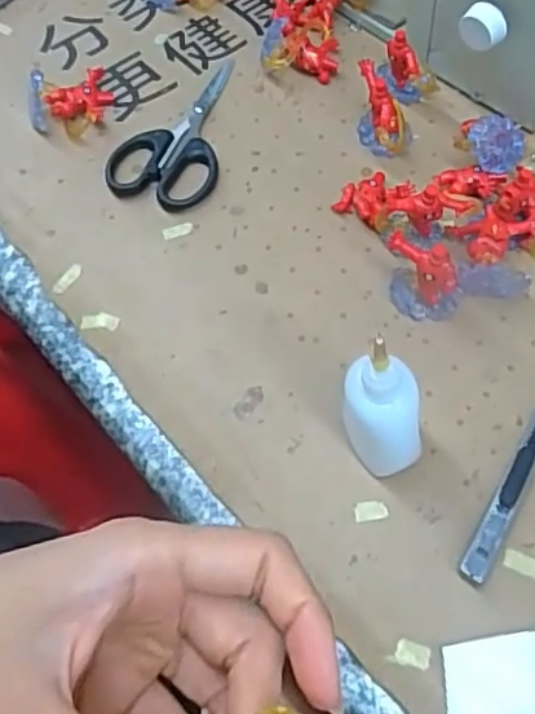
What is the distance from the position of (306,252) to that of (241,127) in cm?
10.5

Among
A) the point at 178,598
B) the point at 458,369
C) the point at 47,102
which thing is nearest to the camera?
the point at 178,598

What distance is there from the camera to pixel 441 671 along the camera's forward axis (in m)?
0.321

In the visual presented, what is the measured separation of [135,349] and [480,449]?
180 millimetres

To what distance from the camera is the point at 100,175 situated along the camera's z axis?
1.452ft

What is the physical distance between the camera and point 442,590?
0.331 meters

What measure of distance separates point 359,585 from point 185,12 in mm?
401

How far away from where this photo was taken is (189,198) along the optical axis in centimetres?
42.6

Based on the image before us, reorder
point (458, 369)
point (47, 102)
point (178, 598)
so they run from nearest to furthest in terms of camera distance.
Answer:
1. point (178, 598)
2. point (458, 369)
3. point (47, 102)

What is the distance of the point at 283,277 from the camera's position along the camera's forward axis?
40.3 centimetres

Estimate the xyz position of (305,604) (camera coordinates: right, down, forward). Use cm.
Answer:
(1.2, 6.7, 23.0)

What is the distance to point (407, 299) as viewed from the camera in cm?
38.7

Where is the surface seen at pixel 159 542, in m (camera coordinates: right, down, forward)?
(-0.029, 0.049, 0.228)

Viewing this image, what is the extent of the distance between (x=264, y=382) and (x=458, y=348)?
3.94 inches

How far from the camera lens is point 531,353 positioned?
1.228 ft

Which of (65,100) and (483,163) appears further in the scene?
(65,100)

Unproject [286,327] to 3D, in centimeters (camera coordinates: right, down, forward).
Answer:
(1.1, -1.7, 39.1)

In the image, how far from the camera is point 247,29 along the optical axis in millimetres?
496

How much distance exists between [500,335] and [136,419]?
189 millimetres

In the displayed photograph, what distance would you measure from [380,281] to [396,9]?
215 mm

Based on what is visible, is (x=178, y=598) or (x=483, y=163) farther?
(x=483, y=163)

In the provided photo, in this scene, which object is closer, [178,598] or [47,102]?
[178,598]

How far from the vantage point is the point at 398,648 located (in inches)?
12.87
